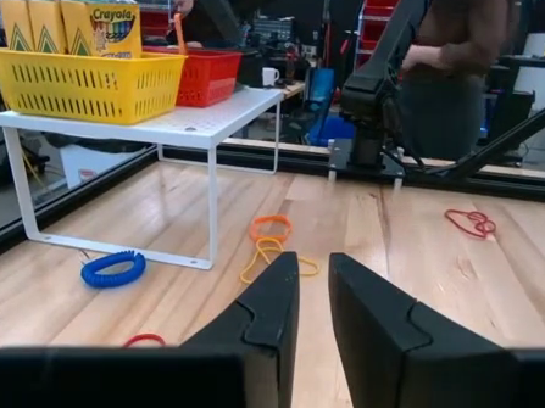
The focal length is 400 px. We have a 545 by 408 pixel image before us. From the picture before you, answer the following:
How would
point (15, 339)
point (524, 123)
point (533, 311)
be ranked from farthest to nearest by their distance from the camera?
point (524, 123) → point (533, 311) → point (15, 339)

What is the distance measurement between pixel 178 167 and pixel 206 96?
253 millimetres

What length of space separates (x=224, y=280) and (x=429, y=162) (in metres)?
0.507

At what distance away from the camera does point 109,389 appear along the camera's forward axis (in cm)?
3.6

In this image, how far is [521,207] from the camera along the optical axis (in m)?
0.582

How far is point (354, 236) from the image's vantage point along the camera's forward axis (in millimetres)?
474

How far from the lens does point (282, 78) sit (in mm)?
2228

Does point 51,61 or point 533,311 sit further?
point 533,311

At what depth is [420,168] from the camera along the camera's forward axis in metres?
0.654

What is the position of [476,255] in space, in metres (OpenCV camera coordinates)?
(0.233, 0.059, 0.447)

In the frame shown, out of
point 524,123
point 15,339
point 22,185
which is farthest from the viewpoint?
point 524,123

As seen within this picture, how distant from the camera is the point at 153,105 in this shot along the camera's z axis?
0.372 meters

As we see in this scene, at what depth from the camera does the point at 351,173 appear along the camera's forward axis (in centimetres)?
64.8

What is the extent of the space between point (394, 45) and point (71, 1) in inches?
17.80

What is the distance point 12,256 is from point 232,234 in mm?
225

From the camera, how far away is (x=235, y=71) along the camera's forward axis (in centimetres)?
50.9

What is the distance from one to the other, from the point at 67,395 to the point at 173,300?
326 mm

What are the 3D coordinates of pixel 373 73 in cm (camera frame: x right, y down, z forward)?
(15.3, -19.8, 59.5)

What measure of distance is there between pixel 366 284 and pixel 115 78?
1.016ft

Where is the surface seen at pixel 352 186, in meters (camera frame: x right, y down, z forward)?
(0.128, -0.027, 0.629)

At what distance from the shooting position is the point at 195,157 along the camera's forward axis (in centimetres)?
71.0

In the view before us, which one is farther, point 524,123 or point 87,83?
point 524,123

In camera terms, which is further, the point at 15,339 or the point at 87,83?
the point at 87,83
